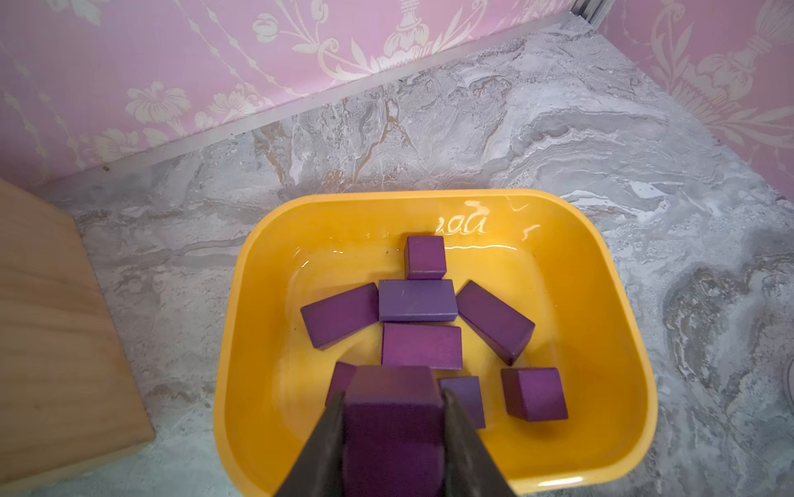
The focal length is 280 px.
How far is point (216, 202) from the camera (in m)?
0.26
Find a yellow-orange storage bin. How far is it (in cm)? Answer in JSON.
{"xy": [522, 242], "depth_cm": 24.5}
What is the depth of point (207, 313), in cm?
22.3
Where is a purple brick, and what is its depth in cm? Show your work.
Position in the image: (500, 325)
Opposite edges: (480, 335), (505, 303)
Size in the image = √((505 − 480)² + (335 − 303)²) = 41 px
Physical size ≈ 3.2 cm
Depth = focal length × physical size ÷ size in the image = 280 × 3.2 ÷ 41 = 21.9 cm
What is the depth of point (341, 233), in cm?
22.5
